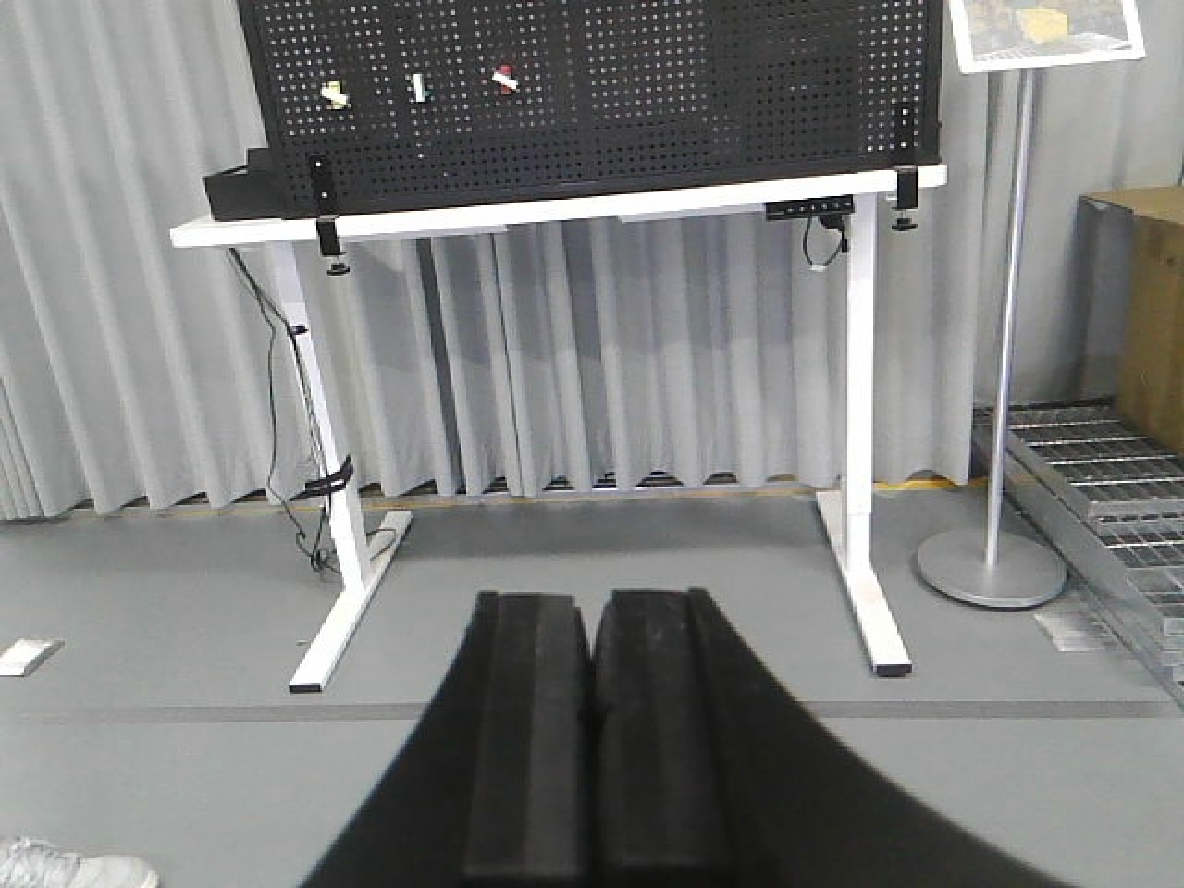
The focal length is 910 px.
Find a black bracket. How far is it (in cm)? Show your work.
Pixel: (319, 165)
Edge pixels: (316, 157), (337, 275)
Apparent span = √((337 − 316)² + (275 − 157)²) = 120 px
Physical span ≈ 17.7 cm
Depth = focal length × physical span / apparent span = 910 × 17.7 / 120 = 134.2 cm
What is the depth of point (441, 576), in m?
2.000
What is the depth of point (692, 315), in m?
2.116
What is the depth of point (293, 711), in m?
1.611
